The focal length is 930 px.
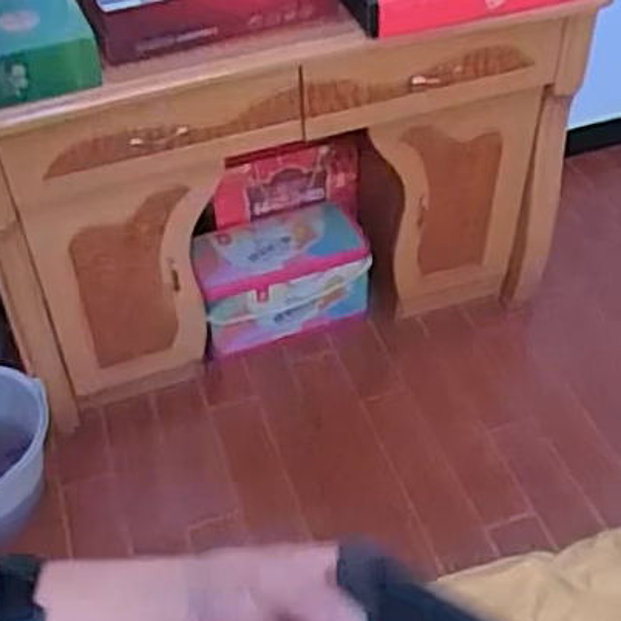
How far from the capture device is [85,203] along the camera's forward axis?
1.43 m

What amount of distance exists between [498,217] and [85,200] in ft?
2.56

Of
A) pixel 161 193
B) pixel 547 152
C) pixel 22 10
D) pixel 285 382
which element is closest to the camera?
pixel 22 10

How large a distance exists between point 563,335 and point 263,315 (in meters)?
0.76

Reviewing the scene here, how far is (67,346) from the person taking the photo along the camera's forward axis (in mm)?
1655

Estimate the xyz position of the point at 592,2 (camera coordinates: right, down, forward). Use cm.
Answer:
(43.4, -47.4, 139.8)

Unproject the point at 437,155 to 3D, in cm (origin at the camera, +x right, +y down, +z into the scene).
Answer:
(22.9, -27.9, 164.6)

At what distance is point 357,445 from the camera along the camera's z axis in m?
1.85

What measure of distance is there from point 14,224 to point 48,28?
1.029 feet

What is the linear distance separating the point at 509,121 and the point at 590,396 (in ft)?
2.31

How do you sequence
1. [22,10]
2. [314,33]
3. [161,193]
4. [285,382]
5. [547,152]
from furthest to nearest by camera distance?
[285,382] → [547,152] → [161,193] → [314,33] → [22,10]

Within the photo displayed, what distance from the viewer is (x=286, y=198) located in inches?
72.69

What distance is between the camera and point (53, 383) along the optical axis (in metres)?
1.67

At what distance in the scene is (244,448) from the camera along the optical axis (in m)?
1.85

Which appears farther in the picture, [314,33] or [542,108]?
[542,108]

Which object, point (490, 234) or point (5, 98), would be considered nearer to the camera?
point (5, 98)

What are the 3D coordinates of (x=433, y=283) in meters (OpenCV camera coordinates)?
(0.248, -0.055, 1.872)

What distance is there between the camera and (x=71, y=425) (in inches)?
67.11

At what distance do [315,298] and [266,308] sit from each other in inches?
4.59

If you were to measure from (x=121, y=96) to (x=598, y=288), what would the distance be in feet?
4.33

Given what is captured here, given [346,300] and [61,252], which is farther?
[346,300]

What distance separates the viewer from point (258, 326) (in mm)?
1810

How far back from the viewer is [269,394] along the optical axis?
1843 mm
